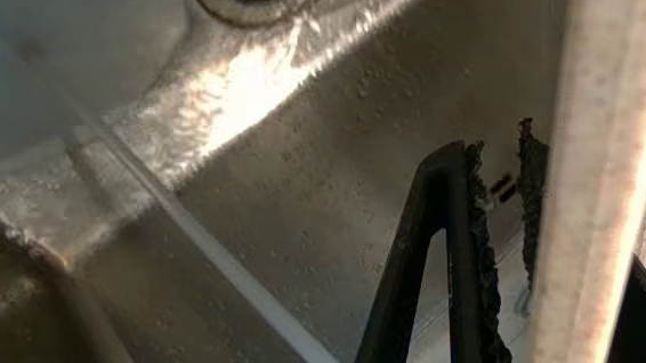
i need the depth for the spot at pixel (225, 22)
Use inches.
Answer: Roughly 19.0 in.
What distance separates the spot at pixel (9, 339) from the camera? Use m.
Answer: About 0.394 m.
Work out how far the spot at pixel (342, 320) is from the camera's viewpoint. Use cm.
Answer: Around 45.9 cm.
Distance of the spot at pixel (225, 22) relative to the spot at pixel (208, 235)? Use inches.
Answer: Estimated: 5.6 in.
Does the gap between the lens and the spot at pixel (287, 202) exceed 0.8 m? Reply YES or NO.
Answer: NO
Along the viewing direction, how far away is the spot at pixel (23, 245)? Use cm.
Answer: I'd estimate 48.5 cm.
